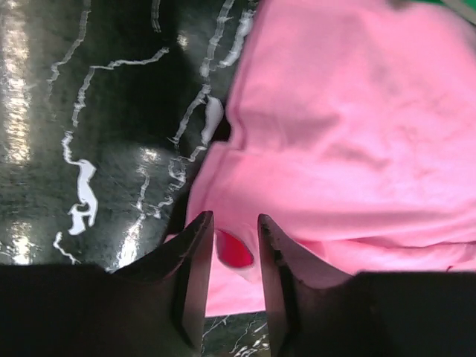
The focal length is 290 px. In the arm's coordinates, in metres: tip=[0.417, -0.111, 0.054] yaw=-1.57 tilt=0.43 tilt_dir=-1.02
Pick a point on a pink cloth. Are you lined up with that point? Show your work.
Pink cloth: pixel (351, 146)
Going straight down, the gripper lands at: (213, 177)
Offset right in the picture ≈ 0.101 m
Offset up in the picture ≈ 0.004 m
Picture right, in the arm's axes = (cos(yaw), sin(yaw)) = (cos(-1.57), sin(-1.57)) = (0.001, -1.000)
Picture up, in the arm's axes = (-sin(yaw), cos(yaw)) = (1.000, 0.001)
Move = offset right * picture right + offset up * picture up = 0.101 * (0.001, -1.000) + 0.004 * (1.000, 0.001) = (0.004, -0.101) m
Target = tip + move = (0.417, -0.111) + (0.004, -0.101) = (0.421, -0.212) m
Distance to move = sqrt(0.004^2 + (-0.101)^2) = 0.101 m
Lined up (within 0.02 m)? 0.101 >= 0.02, so no
